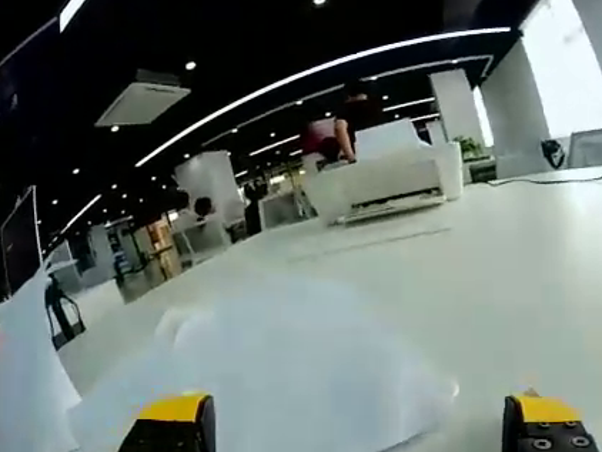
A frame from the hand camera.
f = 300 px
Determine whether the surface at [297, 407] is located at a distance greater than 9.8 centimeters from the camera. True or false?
True.
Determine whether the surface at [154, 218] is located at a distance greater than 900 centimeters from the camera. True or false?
False.
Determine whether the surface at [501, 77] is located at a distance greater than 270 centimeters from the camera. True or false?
True.
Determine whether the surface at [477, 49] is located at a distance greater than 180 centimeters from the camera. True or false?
True.
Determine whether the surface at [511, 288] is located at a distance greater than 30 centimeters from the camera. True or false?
False.
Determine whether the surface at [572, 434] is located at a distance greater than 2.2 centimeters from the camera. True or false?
True.
